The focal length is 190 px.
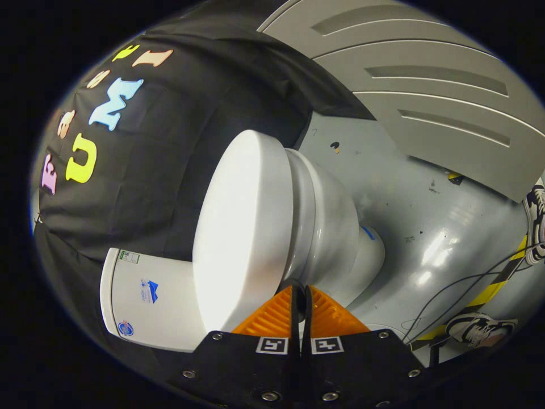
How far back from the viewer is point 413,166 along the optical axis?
41.3 cm

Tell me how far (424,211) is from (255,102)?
93.9 centimetres

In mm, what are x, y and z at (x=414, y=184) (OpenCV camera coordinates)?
(385, -70, 403)

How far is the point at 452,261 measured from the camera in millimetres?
261

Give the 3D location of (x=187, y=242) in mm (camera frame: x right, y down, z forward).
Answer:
(-513, 244, 1000)

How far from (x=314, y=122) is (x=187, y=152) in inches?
26.08

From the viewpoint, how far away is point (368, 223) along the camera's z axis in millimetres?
501

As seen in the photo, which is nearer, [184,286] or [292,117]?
[184,286]

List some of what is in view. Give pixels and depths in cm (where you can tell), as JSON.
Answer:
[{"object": "white tank", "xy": [152, 295]}, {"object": "yellow-and-black tape strip", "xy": [493, 289]}, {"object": "grey ribbed panel", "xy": [435, 96], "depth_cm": 13.6}]

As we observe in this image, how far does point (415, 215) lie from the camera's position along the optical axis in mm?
382

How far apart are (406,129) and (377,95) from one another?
0.115 meters

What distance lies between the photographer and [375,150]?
0.533 metres

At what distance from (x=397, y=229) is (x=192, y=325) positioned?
61.2 centimetres

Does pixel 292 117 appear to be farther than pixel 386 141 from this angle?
Yes

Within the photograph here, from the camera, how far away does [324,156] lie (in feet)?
2.419

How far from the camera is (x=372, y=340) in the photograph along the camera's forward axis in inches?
2.05

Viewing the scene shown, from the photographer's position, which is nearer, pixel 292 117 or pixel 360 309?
pixel 360 309

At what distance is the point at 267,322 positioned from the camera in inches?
3.48
